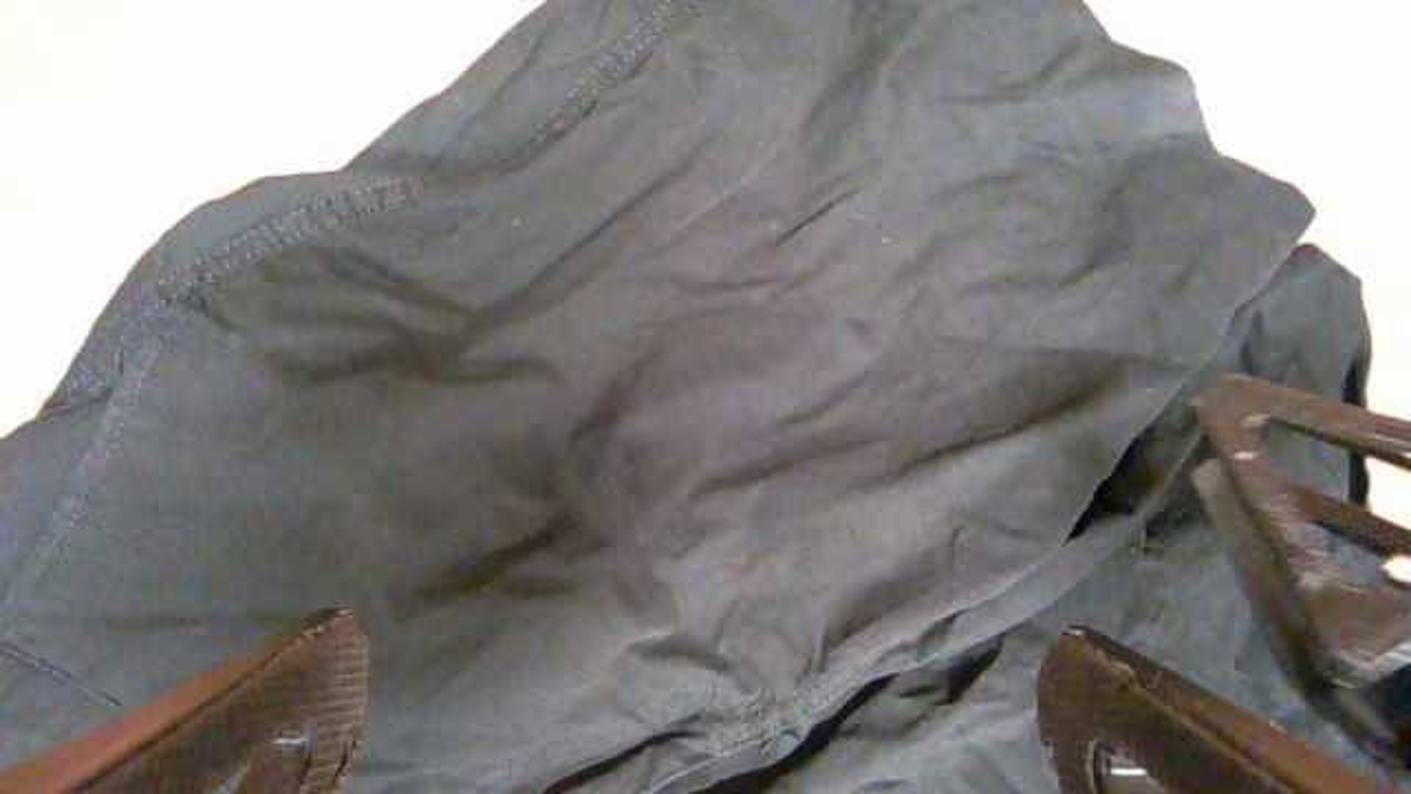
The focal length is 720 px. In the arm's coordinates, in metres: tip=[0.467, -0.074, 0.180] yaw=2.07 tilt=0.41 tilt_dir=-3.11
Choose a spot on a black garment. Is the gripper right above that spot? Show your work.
Black garment: at (653, 387)
Where the gripper would land: (614, 442)
Offset right in the picture ≈ 0.015 m
Offset up in the picture ≈ 0.021 m
Picture right, in the arm's axes = (cos(yaw), sin(yaw)) = (cos(2.07), sin(2.07)) = (-0.479, 0.878)
Picture up, in the arm's axes = (-sin(yaw), cos(yaw)) = (-0.878, -0.479)
Move = offset right · picture right + offset up · picture up = 0.015 · (-0.479, 0.878) + 0.021 · (-0.878, -0.479) = (-0.026, 0.003) m
Goal = tip + move = (0.467, -0.074) + (-0.026, 0.003) = (0.441, -0.071) m
Distance to move = √((-0.026)² + 0.003²) = 0.026 m
Lined up (within 0.02 m)? 0.026 ≥ 0.02, so no
